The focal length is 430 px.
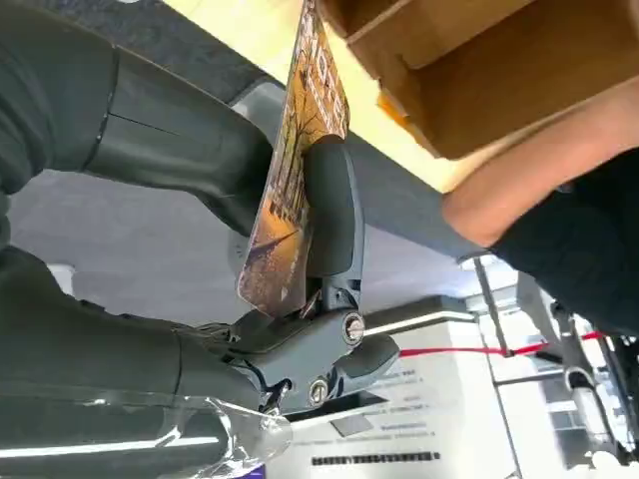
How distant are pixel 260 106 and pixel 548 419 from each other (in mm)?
5533

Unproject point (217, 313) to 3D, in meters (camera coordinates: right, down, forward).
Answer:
(-0.984, 0.713, 4.107)

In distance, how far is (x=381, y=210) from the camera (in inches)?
100.86

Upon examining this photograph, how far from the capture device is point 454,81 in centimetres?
23.5

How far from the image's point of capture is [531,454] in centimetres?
525.7

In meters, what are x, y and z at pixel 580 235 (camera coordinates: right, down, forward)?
(0.349, -0.006, 0.586)

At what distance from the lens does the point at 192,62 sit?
1.267 m

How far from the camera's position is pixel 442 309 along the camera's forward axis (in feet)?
16.946

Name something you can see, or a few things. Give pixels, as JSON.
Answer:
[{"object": "card", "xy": [298, 170]}]

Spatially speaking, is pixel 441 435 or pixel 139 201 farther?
pixel 441 435

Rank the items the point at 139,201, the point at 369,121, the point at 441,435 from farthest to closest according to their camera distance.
the point at 441,435, the point at 139,201, the point at 369,121

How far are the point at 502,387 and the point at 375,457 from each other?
1873 millimetres

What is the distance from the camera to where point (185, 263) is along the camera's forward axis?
9.237 ft

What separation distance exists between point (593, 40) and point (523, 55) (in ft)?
0.096

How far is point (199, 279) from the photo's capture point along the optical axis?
10.278 feet

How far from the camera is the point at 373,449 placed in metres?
5.281

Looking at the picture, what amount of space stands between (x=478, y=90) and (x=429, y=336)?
5271mm

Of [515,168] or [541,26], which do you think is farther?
[515,168]
